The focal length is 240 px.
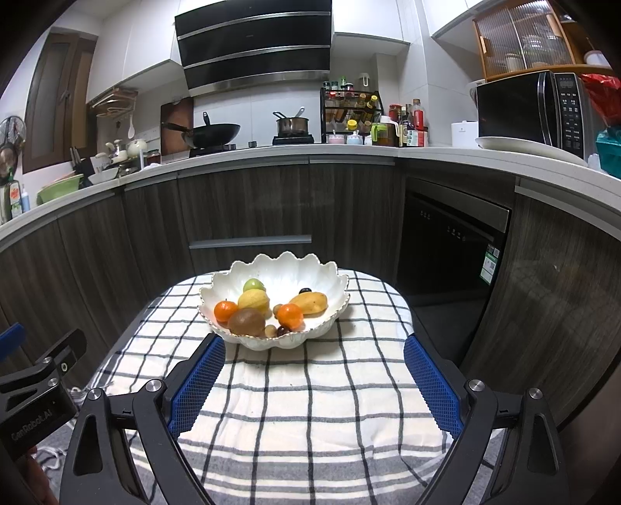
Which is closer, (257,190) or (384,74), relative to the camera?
(257,190)

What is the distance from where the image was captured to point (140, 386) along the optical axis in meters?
0.277

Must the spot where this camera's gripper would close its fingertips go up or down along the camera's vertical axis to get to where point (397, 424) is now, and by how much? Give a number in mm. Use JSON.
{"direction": "down", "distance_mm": 161}

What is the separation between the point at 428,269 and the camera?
766mm

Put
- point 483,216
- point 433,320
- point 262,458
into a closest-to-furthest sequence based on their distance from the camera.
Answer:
point 262,458, point 483,216, point 433,320

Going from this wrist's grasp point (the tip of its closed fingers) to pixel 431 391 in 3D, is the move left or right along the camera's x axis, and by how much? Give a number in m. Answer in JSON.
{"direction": "right", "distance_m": 0.044}

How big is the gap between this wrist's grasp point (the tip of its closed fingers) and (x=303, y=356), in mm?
263

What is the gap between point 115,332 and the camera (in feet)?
2.794

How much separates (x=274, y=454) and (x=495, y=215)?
0.575 meters

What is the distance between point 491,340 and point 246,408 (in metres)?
0.517

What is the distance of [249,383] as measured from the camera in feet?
1.035

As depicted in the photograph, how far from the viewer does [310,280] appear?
53.2 centimetres

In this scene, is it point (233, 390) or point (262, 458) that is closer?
point (262, 458)

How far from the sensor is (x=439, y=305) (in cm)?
69.1

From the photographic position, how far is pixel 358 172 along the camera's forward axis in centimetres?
91.3

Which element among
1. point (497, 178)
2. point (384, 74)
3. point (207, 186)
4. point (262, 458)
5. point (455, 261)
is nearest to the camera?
point (262, 458)

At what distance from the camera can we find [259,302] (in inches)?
16.80

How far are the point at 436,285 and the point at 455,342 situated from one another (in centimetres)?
20.4

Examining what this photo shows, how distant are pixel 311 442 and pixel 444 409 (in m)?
0.234

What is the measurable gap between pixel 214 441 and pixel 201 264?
0.988 metres

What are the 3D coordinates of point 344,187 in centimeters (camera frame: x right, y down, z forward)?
(12.2, -33.0, 94.2)

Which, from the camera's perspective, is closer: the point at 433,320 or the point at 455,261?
the point at 455,261

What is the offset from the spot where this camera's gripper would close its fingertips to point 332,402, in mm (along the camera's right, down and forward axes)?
(24, 144, 157)

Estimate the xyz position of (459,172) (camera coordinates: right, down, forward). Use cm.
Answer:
(38.3, -25.1, 51.1)

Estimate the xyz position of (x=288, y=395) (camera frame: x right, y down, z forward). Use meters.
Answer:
(-0.036, 0.177, 0.299)

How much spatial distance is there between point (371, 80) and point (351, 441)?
5.324ft

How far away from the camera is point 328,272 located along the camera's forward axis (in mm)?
507
